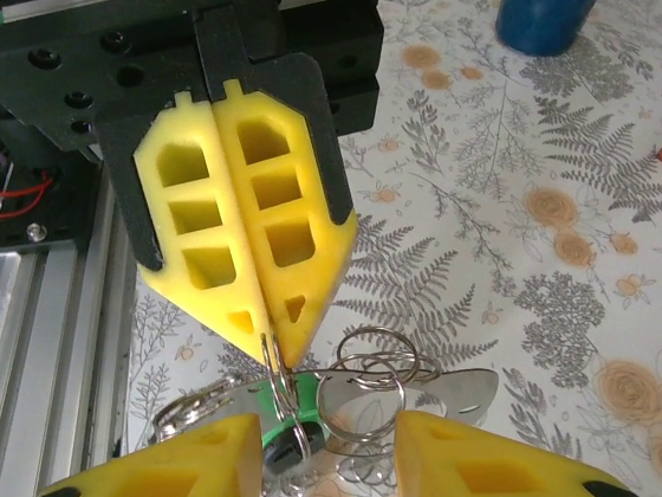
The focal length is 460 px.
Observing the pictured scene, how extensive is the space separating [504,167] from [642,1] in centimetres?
34.4

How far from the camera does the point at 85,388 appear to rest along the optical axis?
0.931ft

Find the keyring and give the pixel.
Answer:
(285, 391)

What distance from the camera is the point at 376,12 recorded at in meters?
0.132

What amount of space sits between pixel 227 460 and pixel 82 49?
9.3 centimetres

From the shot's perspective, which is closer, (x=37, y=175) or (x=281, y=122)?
(x=281, y=122)

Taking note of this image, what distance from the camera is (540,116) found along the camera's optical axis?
42.8cm

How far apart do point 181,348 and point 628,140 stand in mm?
410

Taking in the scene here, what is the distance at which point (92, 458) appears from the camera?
26.4 centimetres

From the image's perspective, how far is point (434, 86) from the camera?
45.2 cm

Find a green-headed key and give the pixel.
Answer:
(310, 397)

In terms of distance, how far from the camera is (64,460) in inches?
10.18

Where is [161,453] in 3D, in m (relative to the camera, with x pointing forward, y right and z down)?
(0.072, -0.027, 0.033)

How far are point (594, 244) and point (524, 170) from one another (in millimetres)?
83

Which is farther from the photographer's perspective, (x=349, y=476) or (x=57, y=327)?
(x=57, y=327)

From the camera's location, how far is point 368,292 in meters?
0.322

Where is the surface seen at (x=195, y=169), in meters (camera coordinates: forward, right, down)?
(0.107, -0.032, -0.018)

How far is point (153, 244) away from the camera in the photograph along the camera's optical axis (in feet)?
0.332
